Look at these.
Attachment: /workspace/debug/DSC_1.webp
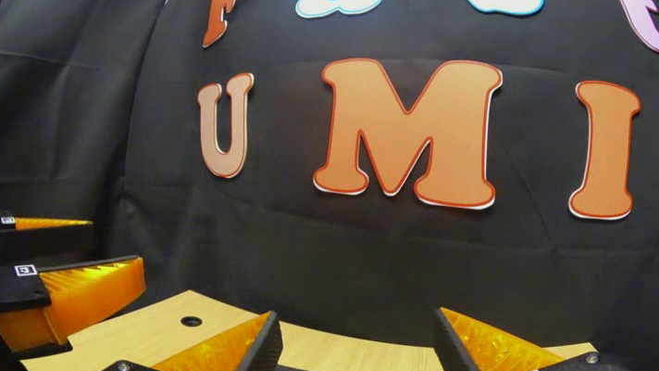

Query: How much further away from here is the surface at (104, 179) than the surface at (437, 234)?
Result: around 34.4 centimeters
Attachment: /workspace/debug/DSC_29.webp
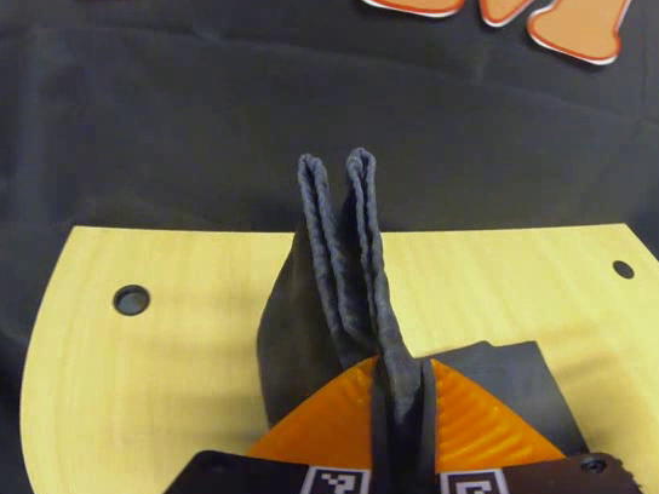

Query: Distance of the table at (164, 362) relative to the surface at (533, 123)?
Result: around 60.9 centimeters
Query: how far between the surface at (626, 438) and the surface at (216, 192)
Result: around 69.6 centimeters
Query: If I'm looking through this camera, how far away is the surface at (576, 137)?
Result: around 47.6 centimeters
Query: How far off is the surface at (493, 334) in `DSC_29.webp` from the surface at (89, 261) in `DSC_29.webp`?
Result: around 62.2 centimeters
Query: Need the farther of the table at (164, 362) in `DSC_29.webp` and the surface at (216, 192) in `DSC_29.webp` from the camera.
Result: the surface at (216, 192) in `DSC_29.webp`
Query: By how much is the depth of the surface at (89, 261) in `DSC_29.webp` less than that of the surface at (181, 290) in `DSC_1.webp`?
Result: 32.2 centimeters
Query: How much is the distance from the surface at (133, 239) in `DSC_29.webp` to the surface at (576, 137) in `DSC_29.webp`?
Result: around 73.5 centimeters
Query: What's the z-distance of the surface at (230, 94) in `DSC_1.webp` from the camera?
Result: around 73.1 centimeters
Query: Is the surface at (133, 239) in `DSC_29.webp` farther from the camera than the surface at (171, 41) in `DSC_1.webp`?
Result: no
